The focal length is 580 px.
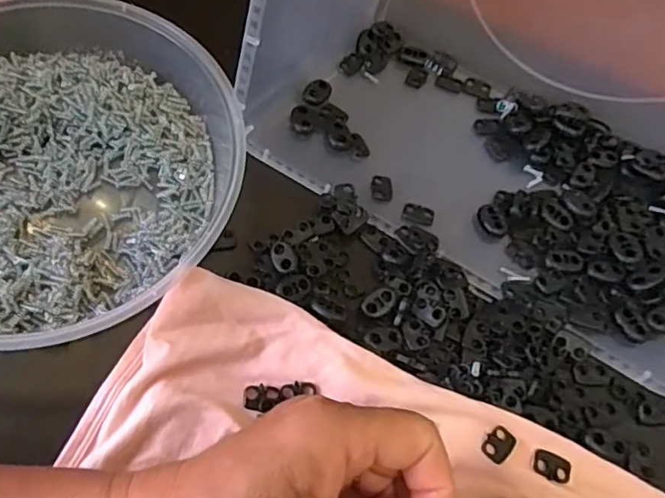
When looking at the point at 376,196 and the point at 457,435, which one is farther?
the point at 376,196

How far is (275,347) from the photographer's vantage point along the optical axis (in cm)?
29.5

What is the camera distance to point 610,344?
13.32 inches

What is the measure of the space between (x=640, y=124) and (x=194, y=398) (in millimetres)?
322

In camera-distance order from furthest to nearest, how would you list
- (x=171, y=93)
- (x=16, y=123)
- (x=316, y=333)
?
1. (x=171, y=93)
2. (x=16, y=123)
3. (x=316, y=333)

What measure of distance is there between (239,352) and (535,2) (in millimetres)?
281

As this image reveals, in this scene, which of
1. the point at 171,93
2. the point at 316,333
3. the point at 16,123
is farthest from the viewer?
the point at 171,93

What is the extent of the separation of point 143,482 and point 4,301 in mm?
141

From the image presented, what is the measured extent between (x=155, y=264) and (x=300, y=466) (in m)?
0.155

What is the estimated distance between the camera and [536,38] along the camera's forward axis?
394 mm

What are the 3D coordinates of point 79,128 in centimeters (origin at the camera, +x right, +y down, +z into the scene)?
(-15.5, -7.4, 33.7)

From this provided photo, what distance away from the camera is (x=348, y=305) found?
0.323 metres

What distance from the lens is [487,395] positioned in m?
0.311

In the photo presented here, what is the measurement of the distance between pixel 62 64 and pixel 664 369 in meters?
0.392

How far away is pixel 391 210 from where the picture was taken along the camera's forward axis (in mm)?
353

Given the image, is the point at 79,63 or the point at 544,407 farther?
the point at 79,63

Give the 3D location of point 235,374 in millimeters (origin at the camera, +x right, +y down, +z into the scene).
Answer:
(-49, 64, 288)

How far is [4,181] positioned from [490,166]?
0.984 ft

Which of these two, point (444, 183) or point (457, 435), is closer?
point (457, 435)

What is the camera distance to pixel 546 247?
35.7 centimetres

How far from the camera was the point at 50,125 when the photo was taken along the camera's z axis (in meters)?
0.334

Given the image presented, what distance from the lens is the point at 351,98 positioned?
39.3 cm

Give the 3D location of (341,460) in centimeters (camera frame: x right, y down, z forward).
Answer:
(0.2, 7.2, 19.9)
